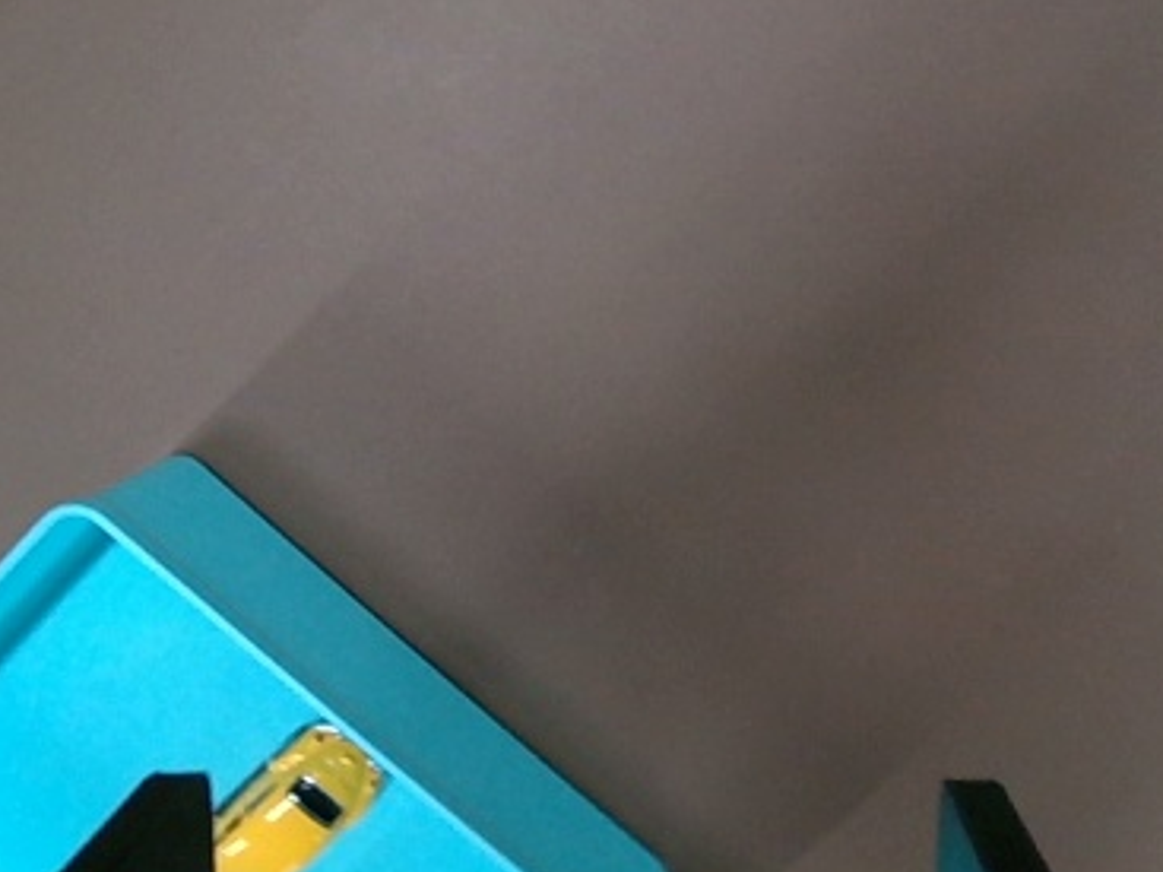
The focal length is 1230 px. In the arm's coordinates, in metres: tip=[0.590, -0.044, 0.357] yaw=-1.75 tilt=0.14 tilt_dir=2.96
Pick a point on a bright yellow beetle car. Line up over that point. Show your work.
Bright yellow beetle car: at (308, 797)
Going straight down, the gripper lands at: (634, 289)
Error right in the picture: about -0.145 m
Error up in the picture: about -0.212 m
Picture right, in the arm's axes = (cos(yaw), sin(yaw)) = (cos(-1.75), sin(-1.75)) = (-0.178, -0.984)
Picture up, in the arm's axes = (-sin(yaw), cos(yaw)) = (0.984, -0.178)
Move = error right * picture right + error up * picture up = -0.145 * (-0.178, -0.984) + (-0.212) * (0.984, -0.178) = (-0.183, 0.180) m
New position = tip + move = (0.590, -0.044) + (-0.183, 0.180) = (0.407, 0.136) m
Length of the move = sqrt((-0.183)^2 + 0.180^2) = 0.257 m
Lined up before the move (within 0.02 m)? 0.257 >= 0.02, so no
